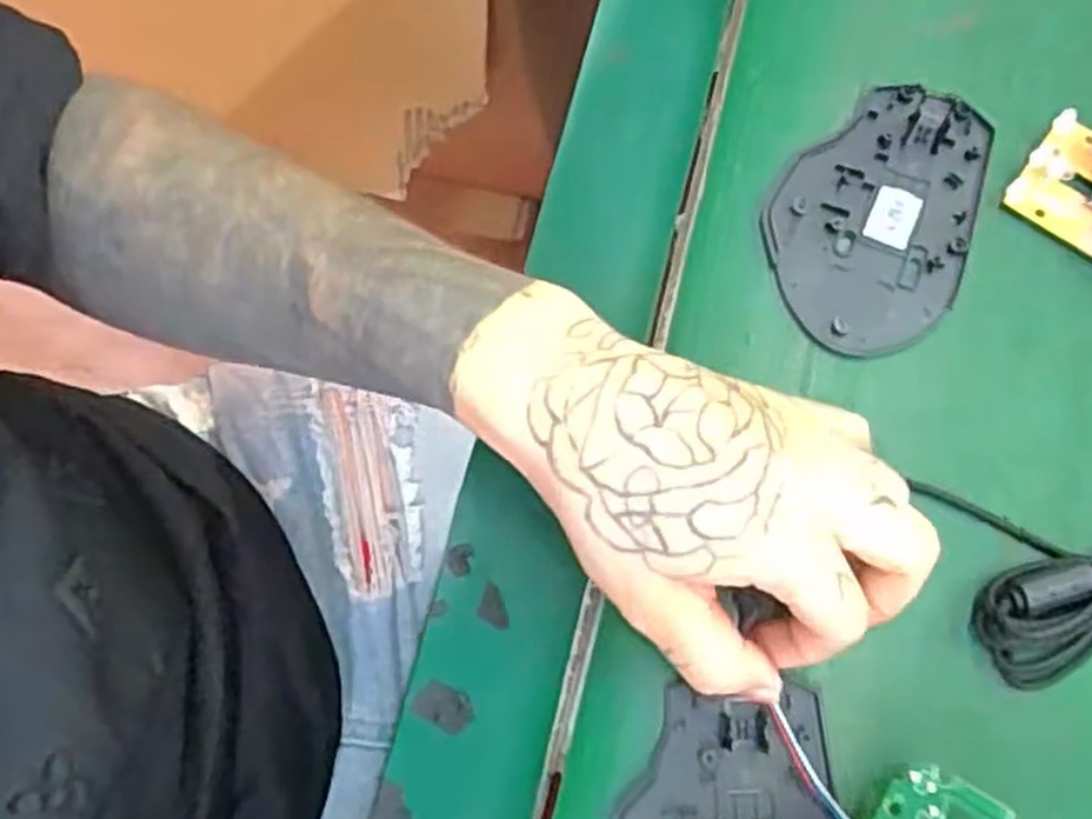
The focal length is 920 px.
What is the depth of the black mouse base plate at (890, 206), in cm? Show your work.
Endpoints: (878, 87), (878, 357)
Real size ≈ 10.2 cm
Size in the image = 357 − 87 = 270 px
Depth = focal length × real size ÷ size in the image = 920 × 10.2 ÷ 270 = 34.8 cm
